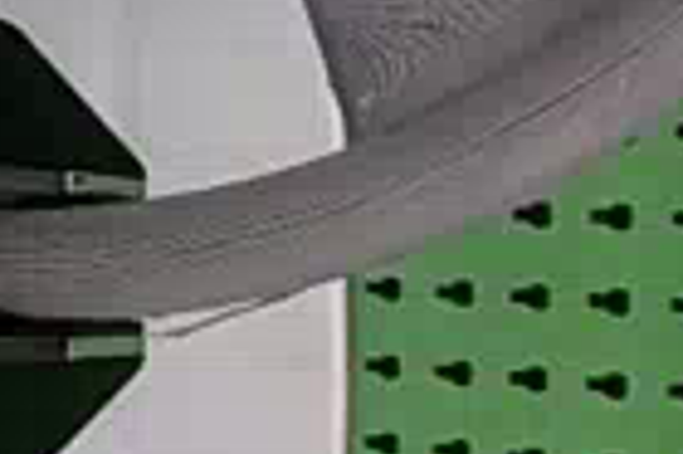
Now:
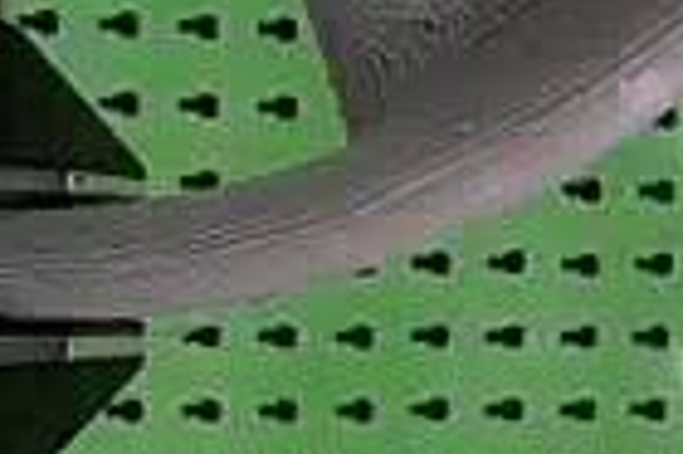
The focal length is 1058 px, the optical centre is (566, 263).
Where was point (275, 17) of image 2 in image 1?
hidden
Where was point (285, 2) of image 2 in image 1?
hidden
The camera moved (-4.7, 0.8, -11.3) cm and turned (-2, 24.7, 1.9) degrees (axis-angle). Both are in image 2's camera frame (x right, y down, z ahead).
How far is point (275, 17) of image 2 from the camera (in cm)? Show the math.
Same point in image 1: hidden, so can't triangulate
Depth ≈ 67.4 cm
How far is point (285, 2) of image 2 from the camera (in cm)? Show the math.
Same point in image 1: hidden, so can't triangulate
Depth ≈ 67.4 cm
